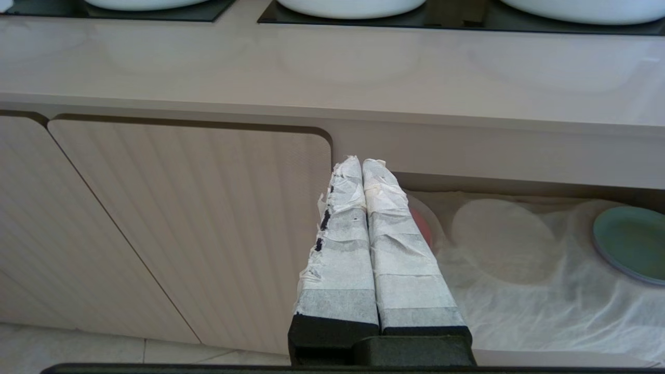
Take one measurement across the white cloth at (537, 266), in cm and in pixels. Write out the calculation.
Physical size ≈ 39.5 cm
Endpoints: (533, 351), (541, 197)
Apparent size = sqrt((541 - 533)^2 + (351 - 197)^2) = 154 px
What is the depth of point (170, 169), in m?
0.51
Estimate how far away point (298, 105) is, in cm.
42.0
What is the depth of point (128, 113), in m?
0.45
